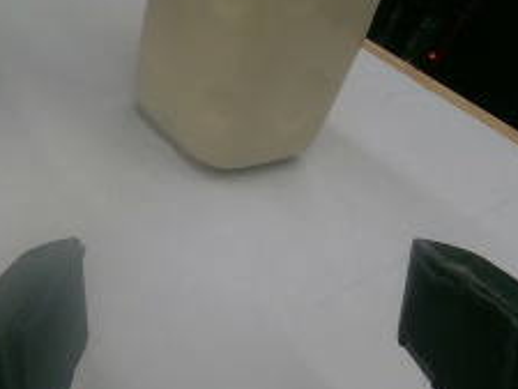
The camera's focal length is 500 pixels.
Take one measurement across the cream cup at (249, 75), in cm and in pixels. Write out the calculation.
Real size ≈ 9.9 cm
Endpoints: (136, 75), (346, 75)
Apparent size = 346 - 136 = 210 px
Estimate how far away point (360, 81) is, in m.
0.39
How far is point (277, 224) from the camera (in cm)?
22.5
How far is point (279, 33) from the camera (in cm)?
19.1
